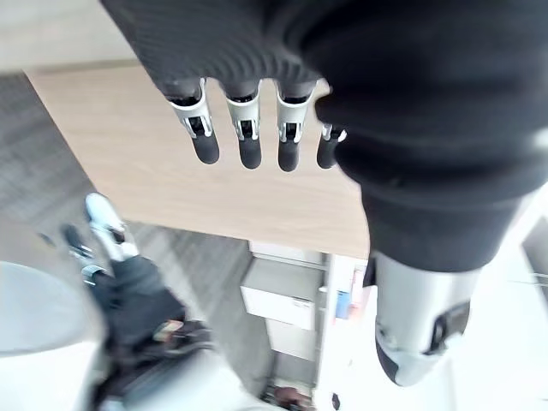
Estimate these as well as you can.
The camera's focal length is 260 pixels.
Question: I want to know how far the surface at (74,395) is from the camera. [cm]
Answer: The surface at (74,395) sits about 20.1 cm away.

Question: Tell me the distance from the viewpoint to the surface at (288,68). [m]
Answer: Maybe 0.087 m.

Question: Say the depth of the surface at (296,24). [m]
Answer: Close to 0.064 m.

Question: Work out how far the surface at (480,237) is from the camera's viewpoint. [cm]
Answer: Maybe 8.0 cm.

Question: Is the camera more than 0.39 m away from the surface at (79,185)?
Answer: yes

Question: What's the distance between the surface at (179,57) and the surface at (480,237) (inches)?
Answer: It comes to 4.3 in.

